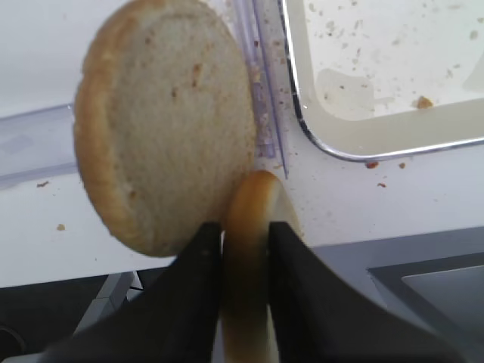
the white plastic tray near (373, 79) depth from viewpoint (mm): 165
